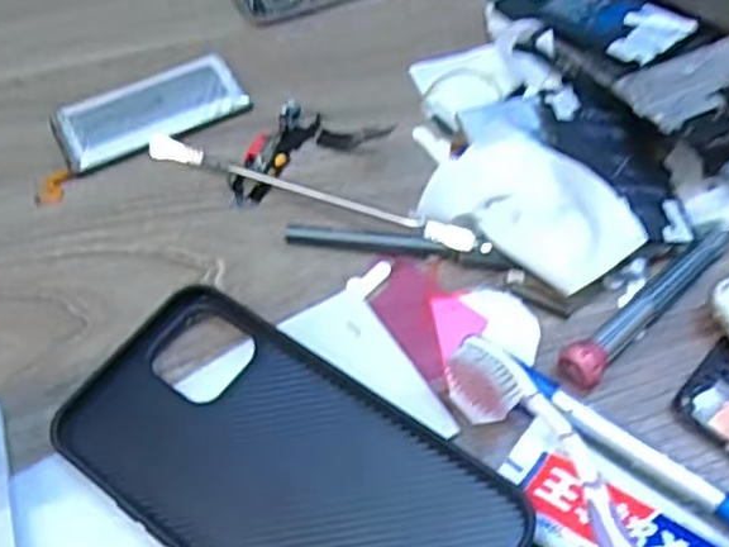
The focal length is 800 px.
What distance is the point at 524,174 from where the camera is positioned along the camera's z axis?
339 millimetres

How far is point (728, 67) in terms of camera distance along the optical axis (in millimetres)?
345

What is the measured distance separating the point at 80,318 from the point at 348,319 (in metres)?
0.11

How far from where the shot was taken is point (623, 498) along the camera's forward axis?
0.26 metres

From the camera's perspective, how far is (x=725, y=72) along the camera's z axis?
344 mm

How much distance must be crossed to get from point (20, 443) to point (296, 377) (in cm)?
10.1

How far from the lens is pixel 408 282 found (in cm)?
33.4

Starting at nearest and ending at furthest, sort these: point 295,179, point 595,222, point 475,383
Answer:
point 475,383
point 595,222
point 295,179

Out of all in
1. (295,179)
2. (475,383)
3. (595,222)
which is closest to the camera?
(475,383)

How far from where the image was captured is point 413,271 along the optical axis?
1.106ft

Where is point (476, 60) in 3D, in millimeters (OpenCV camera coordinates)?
(56, -106, 397)

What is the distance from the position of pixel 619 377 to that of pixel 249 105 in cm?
21.4

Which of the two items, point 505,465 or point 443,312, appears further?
point 443,312

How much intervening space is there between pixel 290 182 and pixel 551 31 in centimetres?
14.8

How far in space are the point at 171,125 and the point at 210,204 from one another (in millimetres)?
48

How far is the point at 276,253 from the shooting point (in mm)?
347

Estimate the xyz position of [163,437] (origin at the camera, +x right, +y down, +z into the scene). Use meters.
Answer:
(-0.072, 0.059, 0.294)

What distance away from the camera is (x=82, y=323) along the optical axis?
33.2cm

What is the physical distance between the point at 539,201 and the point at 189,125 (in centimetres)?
16.9

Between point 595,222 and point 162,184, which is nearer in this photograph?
point 595,222

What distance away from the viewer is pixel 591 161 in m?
0.33

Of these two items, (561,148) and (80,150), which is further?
(80,150)

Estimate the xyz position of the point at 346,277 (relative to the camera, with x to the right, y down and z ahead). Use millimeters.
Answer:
(-8, 2, 338)
